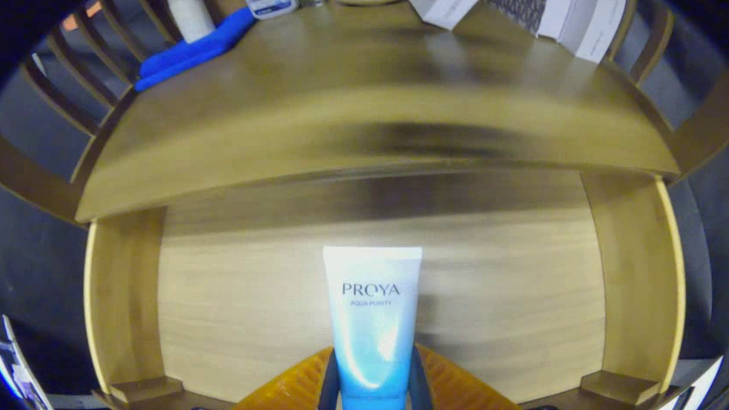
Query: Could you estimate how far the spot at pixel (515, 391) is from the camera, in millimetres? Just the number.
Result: 152
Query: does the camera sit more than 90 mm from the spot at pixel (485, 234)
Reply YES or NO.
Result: YES
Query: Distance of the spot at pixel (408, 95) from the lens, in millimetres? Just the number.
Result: 149
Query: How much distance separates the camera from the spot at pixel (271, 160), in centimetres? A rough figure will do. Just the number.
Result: 14
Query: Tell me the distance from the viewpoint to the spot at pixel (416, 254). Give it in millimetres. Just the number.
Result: 118
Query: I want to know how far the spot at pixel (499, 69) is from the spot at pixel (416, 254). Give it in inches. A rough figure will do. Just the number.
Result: 6
